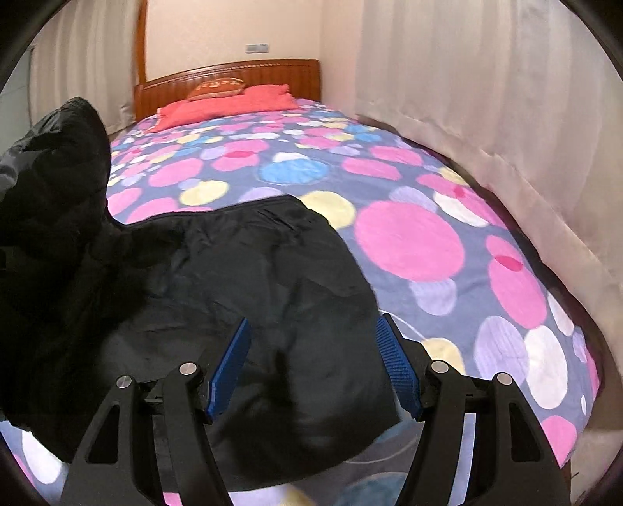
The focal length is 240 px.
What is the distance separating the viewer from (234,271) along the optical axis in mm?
227

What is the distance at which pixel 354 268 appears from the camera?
234mm

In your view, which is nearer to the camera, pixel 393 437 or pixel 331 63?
pixel 393 437

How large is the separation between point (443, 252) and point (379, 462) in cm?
25.5

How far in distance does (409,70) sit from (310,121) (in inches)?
19.09

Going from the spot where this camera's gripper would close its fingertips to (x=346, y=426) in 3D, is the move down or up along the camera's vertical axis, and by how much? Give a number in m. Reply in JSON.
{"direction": "down", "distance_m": 0.078}

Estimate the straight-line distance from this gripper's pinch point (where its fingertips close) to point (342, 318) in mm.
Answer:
67

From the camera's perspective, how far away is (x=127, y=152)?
0.727 metres

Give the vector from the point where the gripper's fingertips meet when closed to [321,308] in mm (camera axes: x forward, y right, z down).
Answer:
(70, 5, 3)

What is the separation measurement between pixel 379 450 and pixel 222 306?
0.180 metres

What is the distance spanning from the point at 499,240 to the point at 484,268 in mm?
98

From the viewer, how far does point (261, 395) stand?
0.145m

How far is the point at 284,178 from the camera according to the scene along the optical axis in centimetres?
43.0

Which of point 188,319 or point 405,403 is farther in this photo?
point 188,319

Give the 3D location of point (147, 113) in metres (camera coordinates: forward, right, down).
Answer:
(1.180, -1.233, -1.095)

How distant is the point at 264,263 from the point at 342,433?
0.547 ft

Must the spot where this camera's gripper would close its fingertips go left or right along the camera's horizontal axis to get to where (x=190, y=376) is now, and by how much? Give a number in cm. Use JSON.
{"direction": "left", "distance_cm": 4.3}

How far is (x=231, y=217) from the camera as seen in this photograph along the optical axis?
0.944 feet

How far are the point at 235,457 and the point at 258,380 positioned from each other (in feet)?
0.202

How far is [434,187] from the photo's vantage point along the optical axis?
42.5 cm

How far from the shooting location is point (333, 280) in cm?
22.2

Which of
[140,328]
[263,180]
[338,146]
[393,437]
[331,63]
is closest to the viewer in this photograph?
[393,437]

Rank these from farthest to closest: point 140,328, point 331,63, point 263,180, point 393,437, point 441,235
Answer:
1. point 331,63
2. point 263,180
3. point 441,235
4. point 140,328
5. point 393,437

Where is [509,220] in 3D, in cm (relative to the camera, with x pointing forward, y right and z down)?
(35.2, 38.6, -8.2)

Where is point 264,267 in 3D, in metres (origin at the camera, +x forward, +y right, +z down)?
(0.228, -0.049, 0.006)

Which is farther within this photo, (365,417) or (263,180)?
(263,180)

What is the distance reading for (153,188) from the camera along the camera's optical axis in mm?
423
